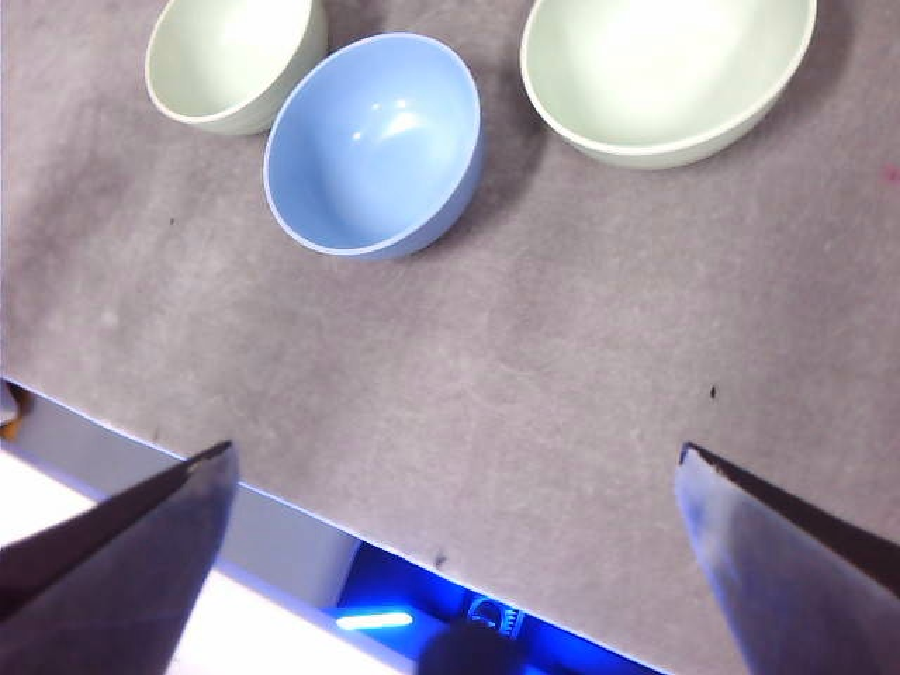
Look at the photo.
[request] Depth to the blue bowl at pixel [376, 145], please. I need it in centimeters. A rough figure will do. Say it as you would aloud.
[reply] Forty-one centimetres.
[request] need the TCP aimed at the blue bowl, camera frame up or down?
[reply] Up.
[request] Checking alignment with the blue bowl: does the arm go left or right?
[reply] Left.
